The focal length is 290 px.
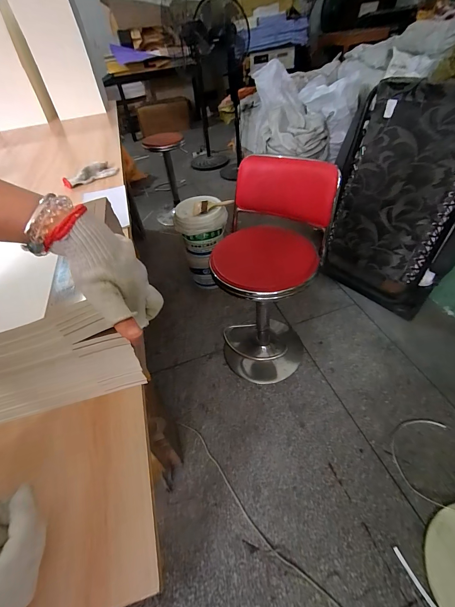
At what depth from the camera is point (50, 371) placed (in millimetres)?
334

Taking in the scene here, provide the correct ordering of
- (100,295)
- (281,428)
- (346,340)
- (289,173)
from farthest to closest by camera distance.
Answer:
1. (346,340)
2. (281,428)
3. (289,173)
4. (100,295)

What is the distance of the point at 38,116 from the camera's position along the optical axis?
1.795m

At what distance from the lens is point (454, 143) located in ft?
3.294

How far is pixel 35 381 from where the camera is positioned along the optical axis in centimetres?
33.9

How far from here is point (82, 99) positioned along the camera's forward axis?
1.683 metres

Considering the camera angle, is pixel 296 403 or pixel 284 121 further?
pixel 284 121

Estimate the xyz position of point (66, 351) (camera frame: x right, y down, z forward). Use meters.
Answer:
(-0.182, 0.054, 0.320)

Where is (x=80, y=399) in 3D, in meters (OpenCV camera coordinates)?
(-0.201, 0.130, 0.386)

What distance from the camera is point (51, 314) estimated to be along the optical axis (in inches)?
11.32

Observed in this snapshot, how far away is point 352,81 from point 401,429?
2056mm

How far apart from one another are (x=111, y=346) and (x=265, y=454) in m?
0.906

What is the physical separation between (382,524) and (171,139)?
7.146 ft

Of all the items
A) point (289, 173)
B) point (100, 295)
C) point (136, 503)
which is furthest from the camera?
point (289, 173)

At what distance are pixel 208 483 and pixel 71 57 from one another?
6.827 feet

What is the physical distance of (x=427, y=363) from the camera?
123.6cm

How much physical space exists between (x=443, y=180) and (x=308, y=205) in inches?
21.82

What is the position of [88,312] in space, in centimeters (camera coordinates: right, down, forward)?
(-14.4, 0.9, 29.5)

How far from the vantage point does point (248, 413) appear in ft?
3.774

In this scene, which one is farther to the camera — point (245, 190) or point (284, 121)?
point (284, 121)

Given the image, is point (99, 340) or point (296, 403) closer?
point (99, 340)

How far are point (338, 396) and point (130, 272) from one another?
3.656 ft

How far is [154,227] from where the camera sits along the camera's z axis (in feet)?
7.432
